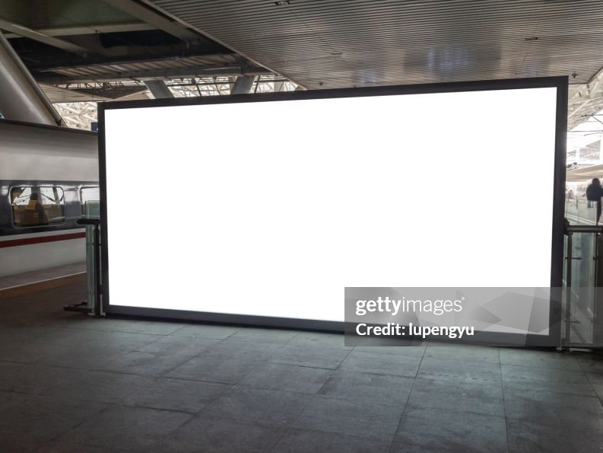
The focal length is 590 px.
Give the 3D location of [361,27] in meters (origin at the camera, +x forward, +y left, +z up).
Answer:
(10.77, -1.09, 3.62)

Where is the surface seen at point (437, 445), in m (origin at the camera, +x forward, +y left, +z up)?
(3.83, -0.88, -1.42)

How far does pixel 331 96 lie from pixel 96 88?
22.0 metres

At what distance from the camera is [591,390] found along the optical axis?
4856 millimetres

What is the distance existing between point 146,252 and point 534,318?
444 centimetres

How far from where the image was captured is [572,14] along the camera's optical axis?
10.0 m

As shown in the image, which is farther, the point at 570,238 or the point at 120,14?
the point at 120,14

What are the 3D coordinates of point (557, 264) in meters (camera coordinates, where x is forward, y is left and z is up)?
(5.88, -2.50, -0.37)

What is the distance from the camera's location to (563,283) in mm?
5995

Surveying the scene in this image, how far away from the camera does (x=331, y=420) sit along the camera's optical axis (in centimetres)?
421

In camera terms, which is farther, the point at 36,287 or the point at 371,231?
the point at 36,287

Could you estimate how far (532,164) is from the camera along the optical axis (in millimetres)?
5900

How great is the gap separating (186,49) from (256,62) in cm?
588

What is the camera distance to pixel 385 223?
20.6 feet

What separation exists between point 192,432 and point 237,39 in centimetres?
898

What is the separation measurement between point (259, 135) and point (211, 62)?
515 inches

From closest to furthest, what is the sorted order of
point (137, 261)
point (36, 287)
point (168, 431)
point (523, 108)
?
point (168, 431) < point (523, 108) < point (137, 261) < point (36, 287)

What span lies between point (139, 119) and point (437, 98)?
138 inches

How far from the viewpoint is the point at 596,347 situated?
233 inches

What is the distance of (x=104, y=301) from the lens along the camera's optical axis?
736cm

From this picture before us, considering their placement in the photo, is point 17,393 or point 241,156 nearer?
point 17,393

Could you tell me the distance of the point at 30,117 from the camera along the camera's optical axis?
39.6ft

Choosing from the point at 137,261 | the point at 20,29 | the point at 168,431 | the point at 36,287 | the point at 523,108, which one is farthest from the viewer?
the point at 20,29
